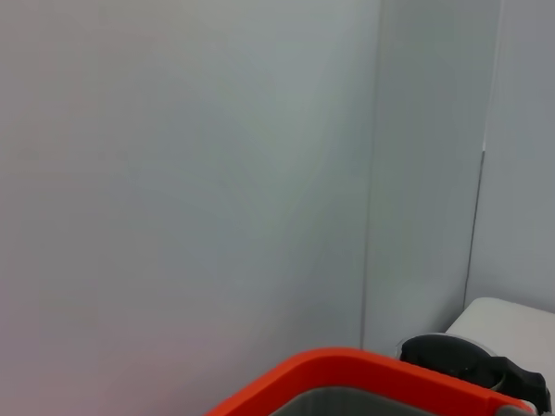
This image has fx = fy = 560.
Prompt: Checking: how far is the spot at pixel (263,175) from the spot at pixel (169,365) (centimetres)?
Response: 12.5 cm

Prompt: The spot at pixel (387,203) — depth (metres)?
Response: 0.523 m

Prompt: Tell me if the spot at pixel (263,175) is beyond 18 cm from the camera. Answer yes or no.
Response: yes

